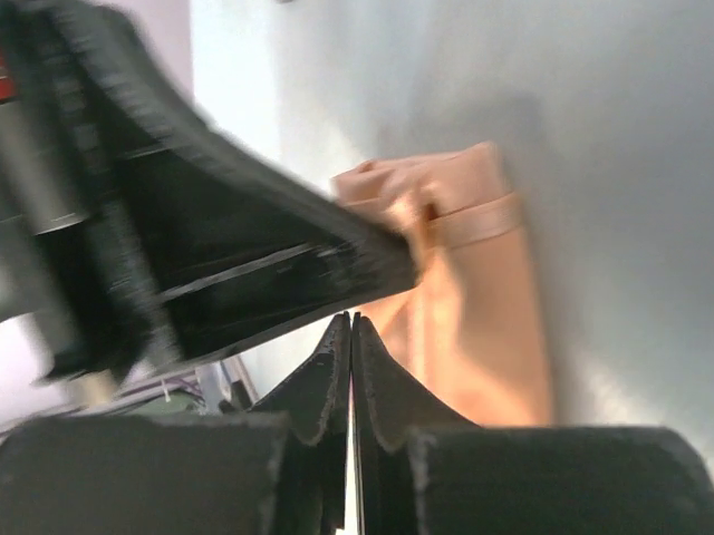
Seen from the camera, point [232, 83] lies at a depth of 31 centimetres.
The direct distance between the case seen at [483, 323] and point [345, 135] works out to 11 centimetres.
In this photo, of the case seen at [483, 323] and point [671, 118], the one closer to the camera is point [671, 118].
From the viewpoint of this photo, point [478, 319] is 13 centimetres away.
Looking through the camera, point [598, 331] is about 12 centimetres away.
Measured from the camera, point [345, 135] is 20 centimetres away.
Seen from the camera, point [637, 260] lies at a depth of 10 centimetres.
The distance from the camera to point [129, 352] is 13 centimetres.
